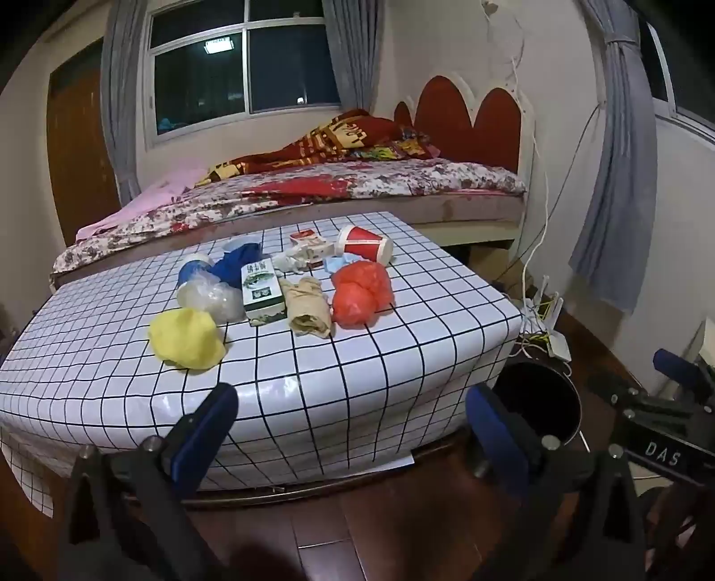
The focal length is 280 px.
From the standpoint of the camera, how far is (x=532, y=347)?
0.83 meters

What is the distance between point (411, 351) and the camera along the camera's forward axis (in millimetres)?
296

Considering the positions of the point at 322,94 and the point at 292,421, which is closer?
the point at 292,421

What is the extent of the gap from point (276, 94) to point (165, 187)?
3.740ft

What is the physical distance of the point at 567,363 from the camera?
75.4 cm

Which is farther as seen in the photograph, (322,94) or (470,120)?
(322,94)

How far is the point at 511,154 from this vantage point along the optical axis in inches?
36.12

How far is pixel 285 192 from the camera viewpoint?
720 millimetres

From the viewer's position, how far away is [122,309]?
404 millimetres

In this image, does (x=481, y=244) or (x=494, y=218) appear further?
(x=481, y=244)

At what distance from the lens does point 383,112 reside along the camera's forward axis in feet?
6.06

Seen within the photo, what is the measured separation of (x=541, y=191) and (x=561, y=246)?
0.821 ft

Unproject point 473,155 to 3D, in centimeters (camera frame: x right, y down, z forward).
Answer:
(64.1, -77.2, 115.6)

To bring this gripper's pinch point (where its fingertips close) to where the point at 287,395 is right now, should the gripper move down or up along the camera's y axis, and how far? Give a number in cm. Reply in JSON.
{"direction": "down", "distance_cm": 5.8}

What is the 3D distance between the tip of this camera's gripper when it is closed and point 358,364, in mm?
159

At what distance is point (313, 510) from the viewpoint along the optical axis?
480mm

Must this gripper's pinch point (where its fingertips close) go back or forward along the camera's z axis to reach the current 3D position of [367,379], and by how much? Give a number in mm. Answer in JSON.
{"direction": "forward", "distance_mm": 151}

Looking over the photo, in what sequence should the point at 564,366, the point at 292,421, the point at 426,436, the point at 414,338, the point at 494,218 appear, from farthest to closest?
the point at 494,218 > the point at 564,366 > the point at 426,436 > the point at 414,338 > the point at 292,421

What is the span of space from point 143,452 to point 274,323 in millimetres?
298

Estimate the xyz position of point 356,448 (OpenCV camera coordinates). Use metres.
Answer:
(0.011, 0.216, 0.372)

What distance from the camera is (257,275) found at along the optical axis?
15.38 inches

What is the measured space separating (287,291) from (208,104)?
219.7cm

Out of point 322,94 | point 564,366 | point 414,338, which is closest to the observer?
point 414,338

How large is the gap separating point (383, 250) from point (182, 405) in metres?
0.36

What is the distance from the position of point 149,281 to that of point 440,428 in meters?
0.67

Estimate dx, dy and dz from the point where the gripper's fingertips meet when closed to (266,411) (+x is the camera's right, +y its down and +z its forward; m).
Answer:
(-0.085, 0.075, 0.128)

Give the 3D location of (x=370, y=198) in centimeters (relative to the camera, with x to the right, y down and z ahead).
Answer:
(6.4, -32.0, 77.8)
